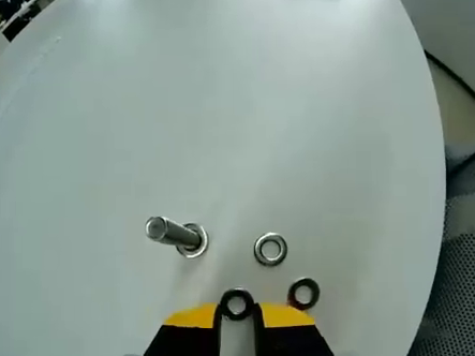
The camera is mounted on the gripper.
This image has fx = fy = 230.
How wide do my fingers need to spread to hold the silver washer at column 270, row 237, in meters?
0.019
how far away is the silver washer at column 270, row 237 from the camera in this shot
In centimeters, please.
13.4
